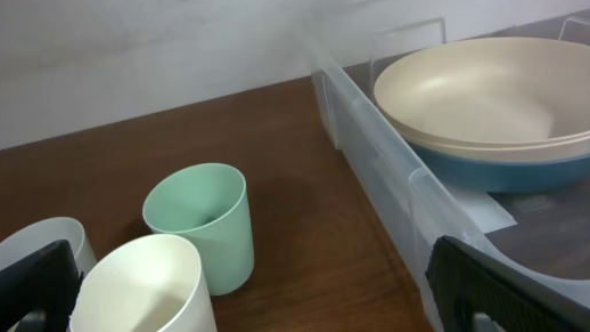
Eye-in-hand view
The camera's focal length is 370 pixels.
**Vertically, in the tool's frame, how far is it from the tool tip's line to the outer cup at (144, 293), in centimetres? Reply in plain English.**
Approximately 14.3 cm down.

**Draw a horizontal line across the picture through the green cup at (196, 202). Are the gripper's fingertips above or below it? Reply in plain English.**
The gripper's fingertips appear below the green cup at (196, 202) in the picture.

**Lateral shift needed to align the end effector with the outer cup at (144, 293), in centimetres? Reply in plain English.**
About 7.8 cm left, I think.

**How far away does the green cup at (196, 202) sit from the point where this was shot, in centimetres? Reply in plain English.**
32.0 cm or so.

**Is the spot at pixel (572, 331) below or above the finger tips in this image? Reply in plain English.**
The spot at pixel (572, 331) appears below the finger tips in the image.

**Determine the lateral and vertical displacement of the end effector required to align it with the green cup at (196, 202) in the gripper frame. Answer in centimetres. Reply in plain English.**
The gripper should go 5.2 cm left and 12.6 cm down.

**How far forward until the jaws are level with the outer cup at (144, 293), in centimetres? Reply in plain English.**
Around 10.8 cm to go.

